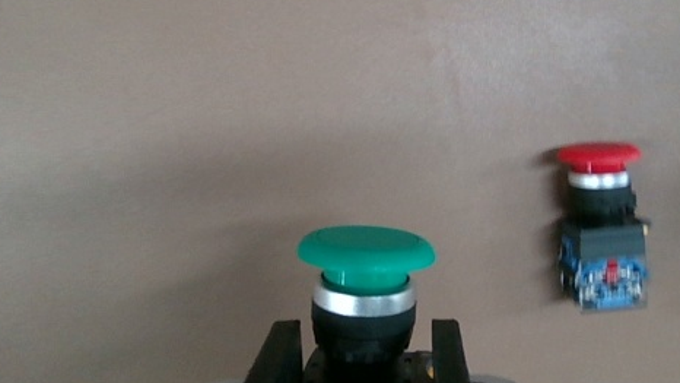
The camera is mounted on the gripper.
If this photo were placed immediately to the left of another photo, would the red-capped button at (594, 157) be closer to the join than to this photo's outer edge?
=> yes
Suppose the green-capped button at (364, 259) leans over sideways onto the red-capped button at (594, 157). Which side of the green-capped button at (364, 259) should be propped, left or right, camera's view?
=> right
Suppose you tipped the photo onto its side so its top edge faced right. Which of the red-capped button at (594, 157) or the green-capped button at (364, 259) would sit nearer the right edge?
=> the red-capped button
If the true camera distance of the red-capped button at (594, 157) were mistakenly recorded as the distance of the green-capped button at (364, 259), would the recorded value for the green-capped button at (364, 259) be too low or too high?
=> too high
